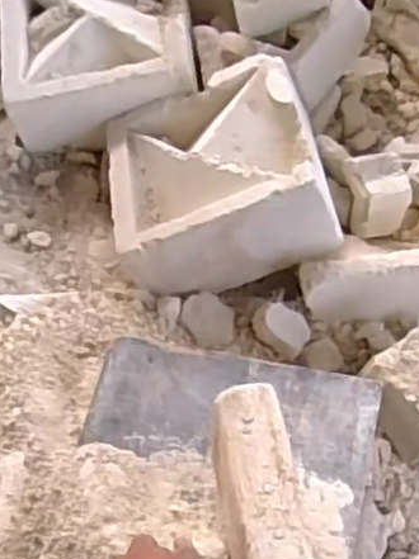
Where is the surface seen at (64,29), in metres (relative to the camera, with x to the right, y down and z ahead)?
(-0.159, -0.270, 0.952)

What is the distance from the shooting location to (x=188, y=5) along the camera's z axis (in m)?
0.99

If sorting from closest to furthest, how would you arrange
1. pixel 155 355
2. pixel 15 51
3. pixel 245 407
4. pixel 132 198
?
pixel 245 407 < pixel 155 355 < pixel 132 198 < pixel 15 51

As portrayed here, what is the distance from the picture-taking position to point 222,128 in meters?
0.86

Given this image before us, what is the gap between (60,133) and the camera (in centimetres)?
93.0

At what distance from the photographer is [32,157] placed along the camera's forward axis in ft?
3.13

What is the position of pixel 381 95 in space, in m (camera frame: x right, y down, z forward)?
(0.204, -0.215, 1.022)

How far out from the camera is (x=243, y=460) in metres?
0.56

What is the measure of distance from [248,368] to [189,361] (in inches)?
2.11

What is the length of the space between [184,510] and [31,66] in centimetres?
52.5

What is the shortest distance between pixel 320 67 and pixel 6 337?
45.5 centimetres

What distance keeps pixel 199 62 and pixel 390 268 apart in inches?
13.62

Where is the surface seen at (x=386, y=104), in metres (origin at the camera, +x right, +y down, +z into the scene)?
(0.210, -0.204, 1.018)

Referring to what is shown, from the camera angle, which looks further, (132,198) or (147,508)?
(132,198)

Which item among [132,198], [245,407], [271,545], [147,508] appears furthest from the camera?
[132,198]

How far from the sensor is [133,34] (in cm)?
91.0

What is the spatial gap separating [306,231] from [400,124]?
0.940 ft

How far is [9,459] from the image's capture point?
0.68 m

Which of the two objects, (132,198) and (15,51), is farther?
(15,51)

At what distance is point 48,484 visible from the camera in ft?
2.17

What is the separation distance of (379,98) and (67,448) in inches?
22.94

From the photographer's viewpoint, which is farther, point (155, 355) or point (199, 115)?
point (199, 115)

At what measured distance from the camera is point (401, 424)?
2.343ft
